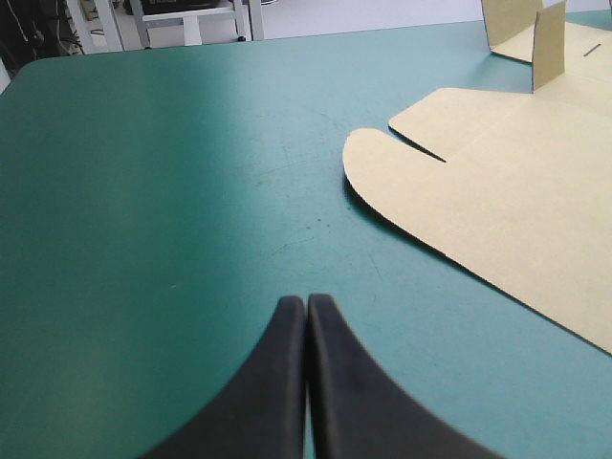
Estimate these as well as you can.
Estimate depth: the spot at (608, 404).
268 millimetres from the camera.
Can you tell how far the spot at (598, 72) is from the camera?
It's roughly 589 millimetres from the lens.
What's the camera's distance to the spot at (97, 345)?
306 millimetres, roughly.
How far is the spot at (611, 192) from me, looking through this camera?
About 410 millimetres.
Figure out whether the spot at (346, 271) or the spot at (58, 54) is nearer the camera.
Going with the spot at (346, 271).
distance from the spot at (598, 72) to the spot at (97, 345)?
I'd say 625 millimetres.
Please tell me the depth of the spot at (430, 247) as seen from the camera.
That's 366 millimetres.
